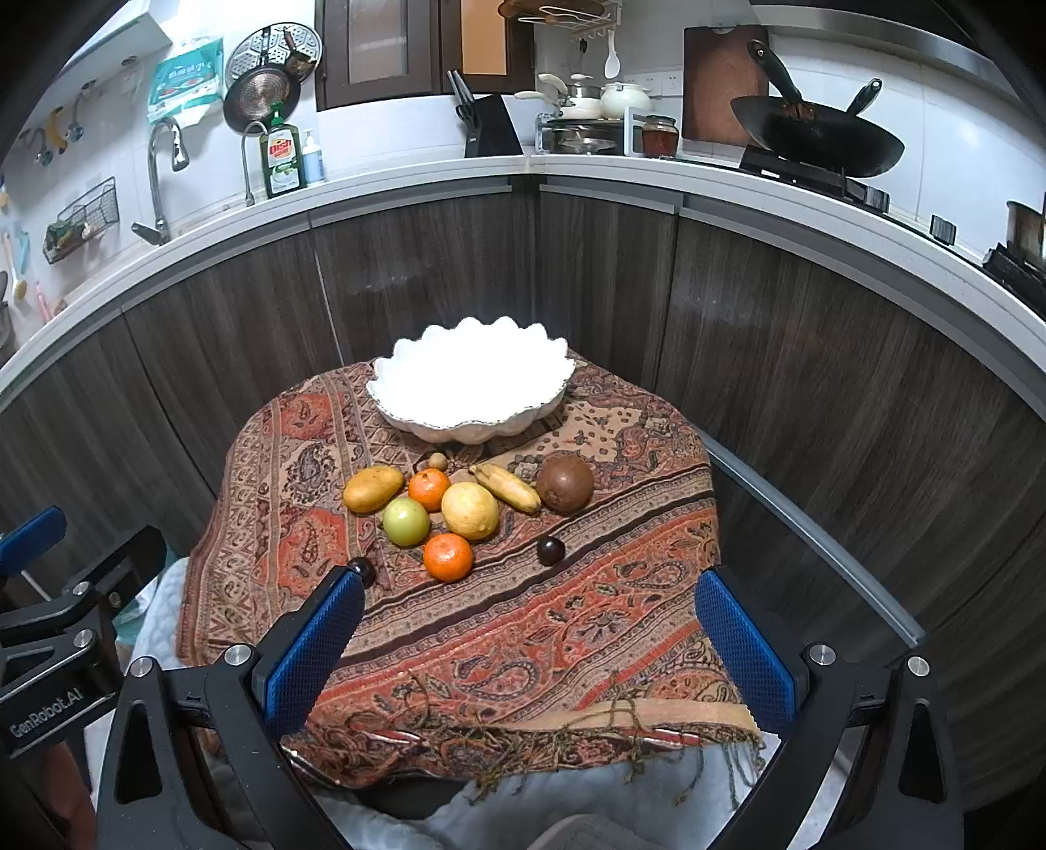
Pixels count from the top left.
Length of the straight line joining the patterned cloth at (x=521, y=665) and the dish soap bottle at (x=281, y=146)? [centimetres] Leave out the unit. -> 122
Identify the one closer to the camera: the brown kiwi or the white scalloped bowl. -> brown kiwi
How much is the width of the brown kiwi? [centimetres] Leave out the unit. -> 6
